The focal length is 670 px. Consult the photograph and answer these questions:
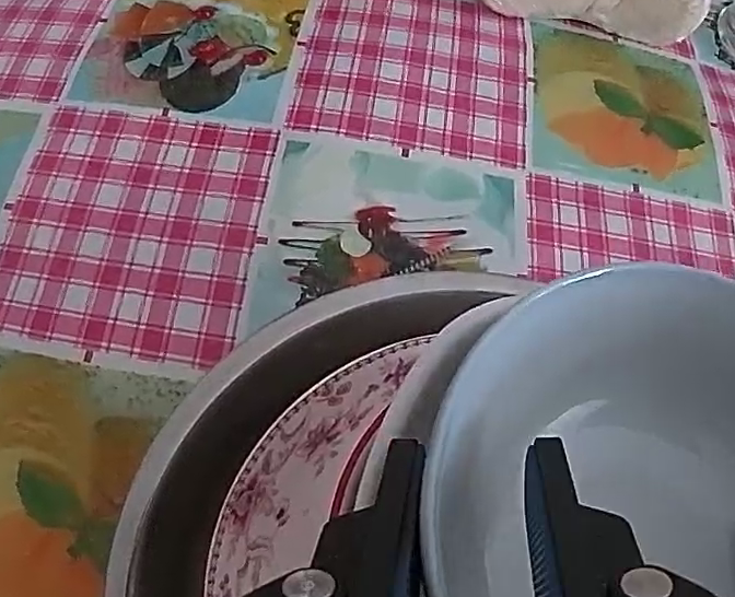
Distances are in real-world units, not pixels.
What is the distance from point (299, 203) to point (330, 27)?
0.119 meters

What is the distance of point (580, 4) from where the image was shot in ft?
1.170

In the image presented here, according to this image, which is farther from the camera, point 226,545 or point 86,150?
point 86,150

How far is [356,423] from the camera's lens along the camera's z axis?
219 mm

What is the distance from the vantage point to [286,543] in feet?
0.666

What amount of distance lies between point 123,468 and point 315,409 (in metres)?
0.095

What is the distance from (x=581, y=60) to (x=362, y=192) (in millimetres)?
164

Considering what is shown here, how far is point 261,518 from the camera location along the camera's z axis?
0.648 feet

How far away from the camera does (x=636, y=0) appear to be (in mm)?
347

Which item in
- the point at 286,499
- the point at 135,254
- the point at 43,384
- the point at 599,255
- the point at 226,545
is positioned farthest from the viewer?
the point at 599,255

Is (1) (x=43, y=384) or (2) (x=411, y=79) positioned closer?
(1) (x=43, y=384)

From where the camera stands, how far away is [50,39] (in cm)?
33.0

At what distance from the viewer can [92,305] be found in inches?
10.73

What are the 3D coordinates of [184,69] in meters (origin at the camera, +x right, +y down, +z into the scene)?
(-0.099, -0.118, 0.330)

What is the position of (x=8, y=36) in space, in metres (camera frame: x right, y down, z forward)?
(-0.213, -0.147, 0.328)

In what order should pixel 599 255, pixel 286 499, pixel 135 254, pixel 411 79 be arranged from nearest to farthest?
pixel 286 499
pixel 135 254
pixel 599 255
pixel 411 79

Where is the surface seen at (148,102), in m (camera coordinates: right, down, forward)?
(-0.114, -0.098, 0.319)

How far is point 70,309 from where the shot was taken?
27.1 centimetres

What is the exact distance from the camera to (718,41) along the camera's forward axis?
401mm

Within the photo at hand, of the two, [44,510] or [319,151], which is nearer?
[44,510]

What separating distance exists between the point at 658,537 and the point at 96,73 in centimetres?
33.1

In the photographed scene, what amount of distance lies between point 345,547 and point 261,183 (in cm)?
23.8

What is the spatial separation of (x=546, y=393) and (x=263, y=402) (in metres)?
0.094
